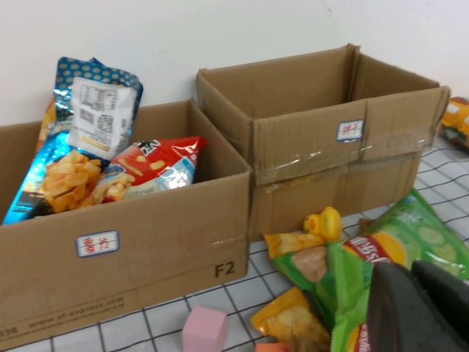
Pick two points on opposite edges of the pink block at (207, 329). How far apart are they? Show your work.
Actual size ≈ 4.6 cm
Opposite edges: (183, 329), (227, 329)
Size in pixels = 227 - 183 = 44 px
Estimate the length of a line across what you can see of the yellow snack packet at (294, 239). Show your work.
Actual size ≈ 6.4 cm
Opposite edges: (267, 247), (313, 234)
Size in pixels = √((313 - 267)² + (247 - 234)²) = 48 px
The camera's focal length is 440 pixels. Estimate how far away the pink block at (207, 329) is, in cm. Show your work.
Depth = focal length × actual size / size in pixels = 440 × 4.6 / 44 = 46.0 cm
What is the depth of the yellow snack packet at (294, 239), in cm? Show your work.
Depth = focal length × actual size / size in pixels = 440 × 6.4 / 48 = 58.7 cm
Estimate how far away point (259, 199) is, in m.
0.548
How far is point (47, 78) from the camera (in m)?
0.559
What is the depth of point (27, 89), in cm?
55.6
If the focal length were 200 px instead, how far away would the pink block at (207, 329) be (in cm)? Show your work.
Depth = focal length × actual size / size in pixels = 200 × 4.6 / 44 = 20.9 cm
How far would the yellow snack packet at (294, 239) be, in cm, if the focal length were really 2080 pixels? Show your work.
Depth = focal length × actual size / size in pixels = 2080 × 6.4 / 48 = 277.3 cm
